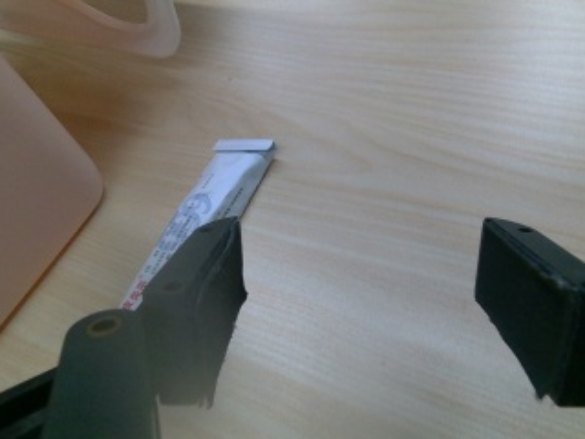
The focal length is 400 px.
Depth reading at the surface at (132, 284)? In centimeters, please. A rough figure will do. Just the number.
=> 18
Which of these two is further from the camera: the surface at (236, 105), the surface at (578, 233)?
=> surface at (236, 105)
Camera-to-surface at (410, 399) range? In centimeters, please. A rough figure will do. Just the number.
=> 13
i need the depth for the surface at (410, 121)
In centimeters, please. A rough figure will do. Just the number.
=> 20
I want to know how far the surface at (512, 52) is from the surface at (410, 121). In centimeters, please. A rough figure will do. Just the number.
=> 8
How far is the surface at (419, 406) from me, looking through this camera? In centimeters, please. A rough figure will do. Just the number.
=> 13
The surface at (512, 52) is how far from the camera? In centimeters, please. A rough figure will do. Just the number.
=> 21
